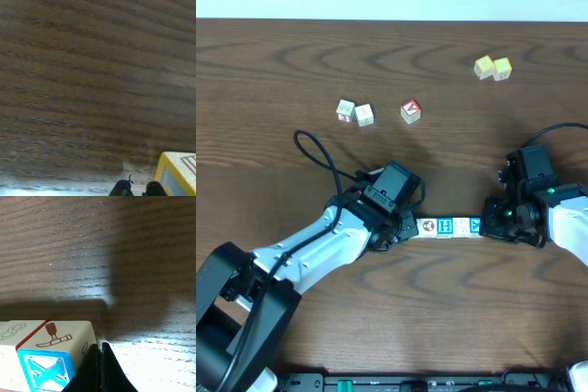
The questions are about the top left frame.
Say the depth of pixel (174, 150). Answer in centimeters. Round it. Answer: About 11 centimeters from the camera.
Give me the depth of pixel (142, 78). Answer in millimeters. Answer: Its depth is about 98 millimeters.
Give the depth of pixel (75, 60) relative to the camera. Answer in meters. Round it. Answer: It's roughly 0.09 meters from the lens.
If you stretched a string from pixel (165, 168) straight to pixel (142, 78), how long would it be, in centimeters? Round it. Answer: My estimate is 3 centimeters.
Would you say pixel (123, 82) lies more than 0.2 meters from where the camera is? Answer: no
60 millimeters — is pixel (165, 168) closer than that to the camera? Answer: no
